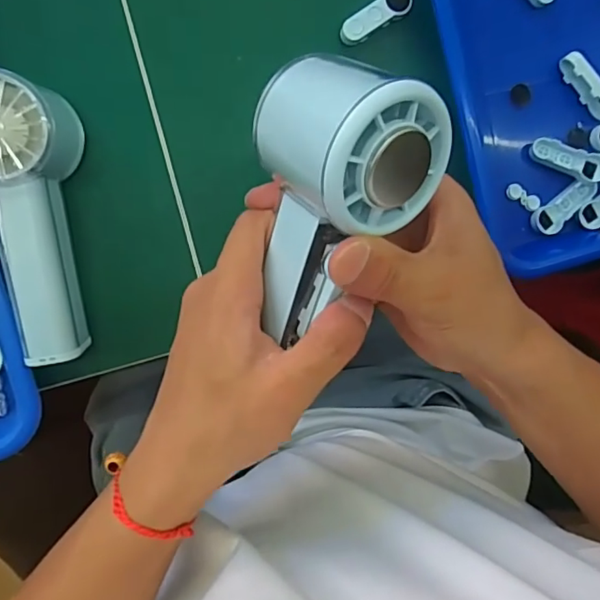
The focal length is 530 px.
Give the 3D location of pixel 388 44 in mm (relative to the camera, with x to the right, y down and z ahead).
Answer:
(57, -165, 334)

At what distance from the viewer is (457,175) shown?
0.33 metres

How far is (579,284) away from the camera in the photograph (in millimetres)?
779

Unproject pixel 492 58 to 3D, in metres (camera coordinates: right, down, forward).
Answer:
(0.127, -0.160, 0.341)

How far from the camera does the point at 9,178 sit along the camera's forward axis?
0.900 feet

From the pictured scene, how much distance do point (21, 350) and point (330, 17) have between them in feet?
0.89

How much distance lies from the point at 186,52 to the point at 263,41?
0.05m

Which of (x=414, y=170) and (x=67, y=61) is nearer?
(x=414, y=170)

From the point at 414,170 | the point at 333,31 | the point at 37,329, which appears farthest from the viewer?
the point at 333,31

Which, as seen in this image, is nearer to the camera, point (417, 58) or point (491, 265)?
point (491, 265)

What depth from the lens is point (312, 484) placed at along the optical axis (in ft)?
1.02

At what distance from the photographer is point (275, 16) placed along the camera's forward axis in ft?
1.08

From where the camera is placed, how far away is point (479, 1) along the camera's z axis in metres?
0.34

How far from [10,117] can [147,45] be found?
0.10m

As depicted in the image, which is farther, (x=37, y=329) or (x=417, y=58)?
(x=417, y=58)

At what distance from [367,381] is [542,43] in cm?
27.0

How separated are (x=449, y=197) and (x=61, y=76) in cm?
24.4

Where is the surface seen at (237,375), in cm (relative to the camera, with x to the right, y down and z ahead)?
(-2.4, 2.9, 21.1)

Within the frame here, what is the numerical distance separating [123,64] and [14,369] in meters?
0.19

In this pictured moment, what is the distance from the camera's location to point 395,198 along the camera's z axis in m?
0.20

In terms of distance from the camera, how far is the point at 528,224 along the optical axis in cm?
35.4

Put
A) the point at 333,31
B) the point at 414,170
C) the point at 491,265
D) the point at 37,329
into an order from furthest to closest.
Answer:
the point at 333,31 → the point at 37,329 → the point at 491,265 → the point at 414,170

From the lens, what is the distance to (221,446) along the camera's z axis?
21.6cm
